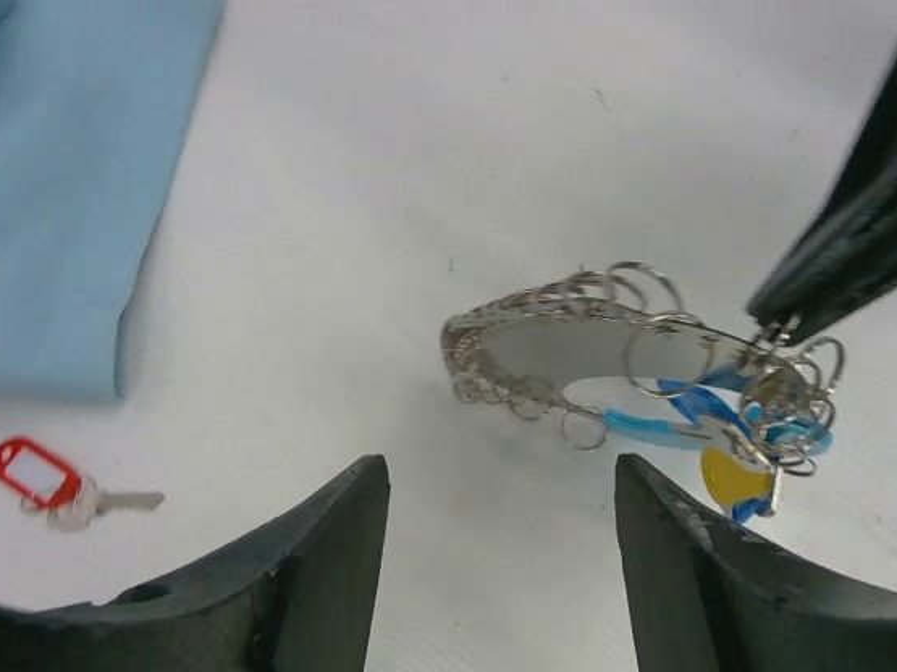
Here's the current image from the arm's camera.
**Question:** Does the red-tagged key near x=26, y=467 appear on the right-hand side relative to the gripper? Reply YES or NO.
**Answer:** NO

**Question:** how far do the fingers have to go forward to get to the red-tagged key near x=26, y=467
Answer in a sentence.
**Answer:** Along the gripper's pointing direction, the red-tagged key near x=26, y=467 lies ahead of the fingertips by 0.081 m.

